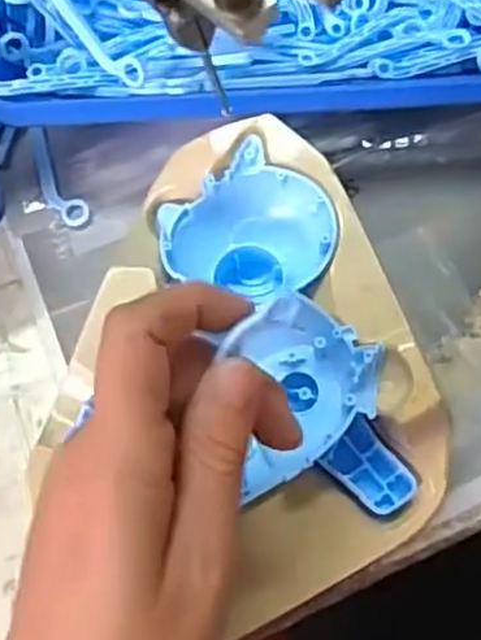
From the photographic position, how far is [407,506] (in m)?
0.315

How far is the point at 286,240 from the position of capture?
347 millimetres

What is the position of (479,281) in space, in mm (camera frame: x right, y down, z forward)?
(112, -19, 371)

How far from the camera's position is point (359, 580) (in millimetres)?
343

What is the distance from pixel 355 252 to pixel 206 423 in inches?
4.85

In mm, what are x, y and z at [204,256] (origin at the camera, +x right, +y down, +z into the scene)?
(-16, -29, 350)

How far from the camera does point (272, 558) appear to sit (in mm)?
310

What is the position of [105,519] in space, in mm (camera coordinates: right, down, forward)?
(-35, 51, 216)

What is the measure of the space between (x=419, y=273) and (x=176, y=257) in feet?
0.381

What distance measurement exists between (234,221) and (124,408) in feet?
0.488

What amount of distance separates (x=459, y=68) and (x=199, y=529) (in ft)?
0.855

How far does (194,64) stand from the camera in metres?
0.356

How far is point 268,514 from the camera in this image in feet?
1.026

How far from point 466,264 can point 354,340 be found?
94 mm

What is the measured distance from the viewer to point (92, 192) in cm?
38.7

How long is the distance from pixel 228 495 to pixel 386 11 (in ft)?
0.857

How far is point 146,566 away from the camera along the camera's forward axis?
0.217 meters

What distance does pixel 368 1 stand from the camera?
375 millimetres
